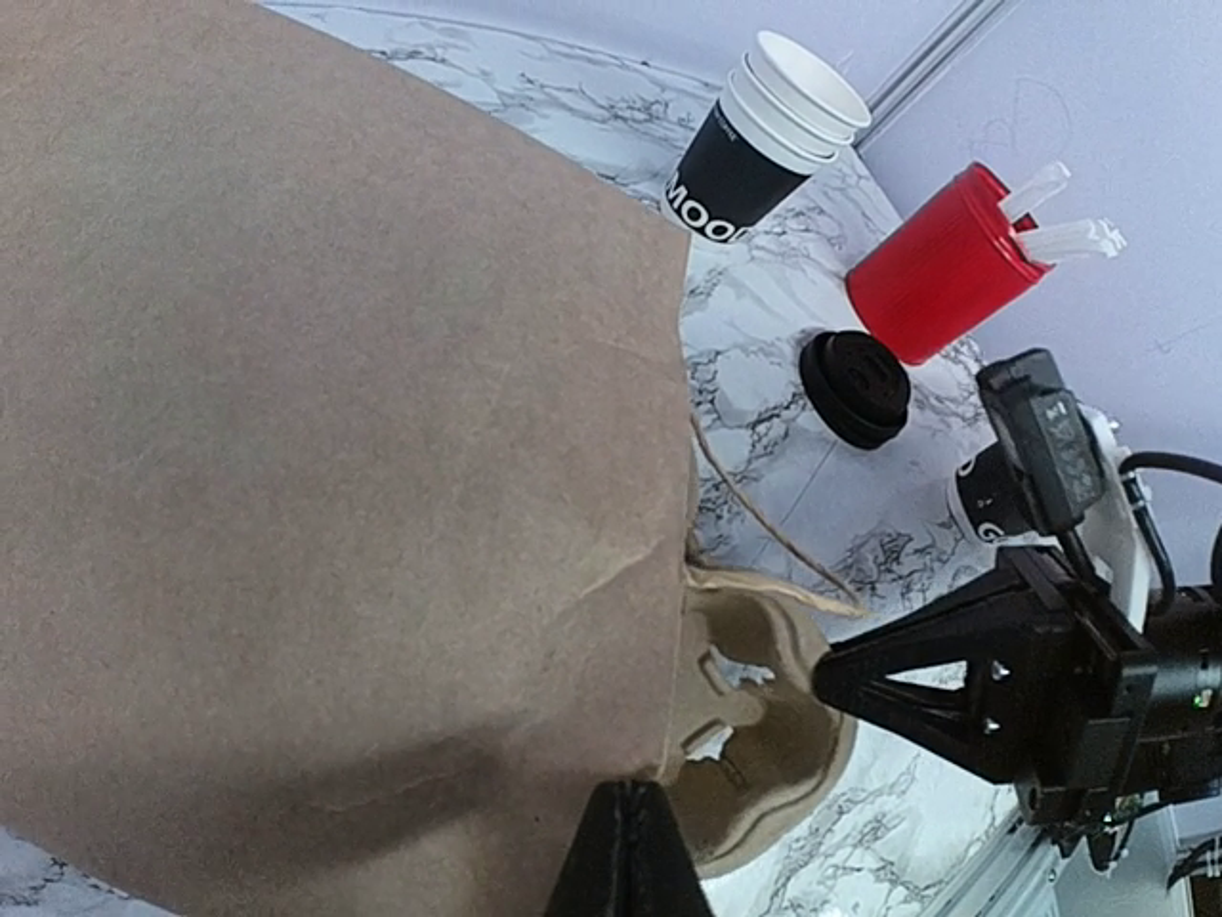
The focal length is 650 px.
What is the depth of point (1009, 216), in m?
0.386
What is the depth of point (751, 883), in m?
0.250
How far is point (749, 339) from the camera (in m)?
0.413
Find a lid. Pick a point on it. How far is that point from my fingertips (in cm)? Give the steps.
Where the fingertips would meet: at (629, 806), depth ≈ 9.3 cm
Lid: at (854, 381), depth ≈ 40.7 cm
Ahead = object depth − fingertip depth = 40.7 − 9.3 = 31.4 cm
Right of the fingertips ≈ 15.2 cm
Down from the fingertips ≈ -11.3 cm
Total distance = √(ahead² + right² + down²) = √(31.4² + 15.2² + (-11.3)²) = 36.7 cm
